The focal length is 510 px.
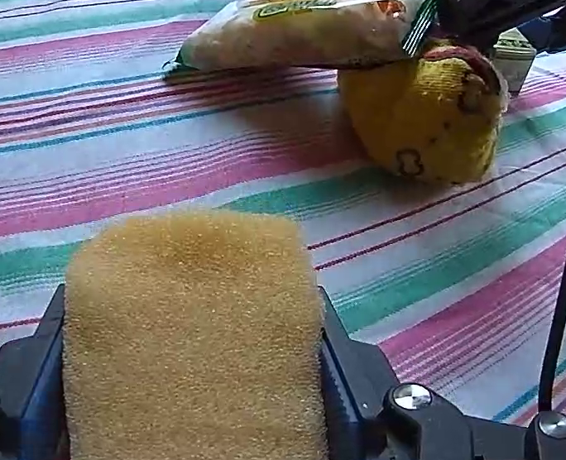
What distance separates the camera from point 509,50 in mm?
229

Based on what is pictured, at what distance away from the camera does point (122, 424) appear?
8.6cm

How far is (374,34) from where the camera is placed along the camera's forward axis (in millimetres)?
178

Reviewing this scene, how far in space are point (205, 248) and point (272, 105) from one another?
112 mm

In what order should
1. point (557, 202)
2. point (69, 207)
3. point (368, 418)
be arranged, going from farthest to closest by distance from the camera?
point (557, 202), point (69, 207), point (368, 418)

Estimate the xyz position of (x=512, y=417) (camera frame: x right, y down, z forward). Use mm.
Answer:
(71, 58, 136)

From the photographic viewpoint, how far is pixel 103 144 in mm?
174

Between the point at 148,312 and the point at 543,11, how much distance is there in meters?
0.177

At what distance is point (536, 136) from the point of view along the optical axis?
23.2 centimetres

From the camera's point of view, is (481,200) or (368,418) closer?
(368,418)

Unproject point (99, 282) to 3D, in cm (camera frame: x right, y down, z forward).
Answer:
(-3.7, 1.1, 9.8)

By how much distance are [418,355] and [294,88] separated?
0.126 meters

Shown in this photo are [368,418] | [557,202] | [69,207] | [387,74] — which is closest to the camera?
[368,418]

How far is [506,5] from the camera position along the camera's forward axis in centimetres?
16.9

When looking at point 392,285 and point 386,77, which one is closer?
point 392,285

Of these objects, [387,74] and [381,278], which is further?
[387,74]

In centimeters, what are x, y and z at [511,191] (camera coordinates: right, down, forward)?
(9.9, -1.3, 20.2)

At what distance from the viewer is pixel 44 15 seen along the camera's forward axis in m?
0.219

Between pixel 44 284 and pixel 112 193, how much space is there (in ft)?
0.134

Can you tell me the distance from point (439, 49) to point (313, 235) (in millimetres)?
84

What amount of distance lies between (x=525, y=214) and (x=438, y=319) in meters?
0.072

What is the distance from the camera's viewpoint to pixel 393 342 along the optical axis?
0.147 meters

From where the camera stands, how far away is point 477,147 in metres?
0.170
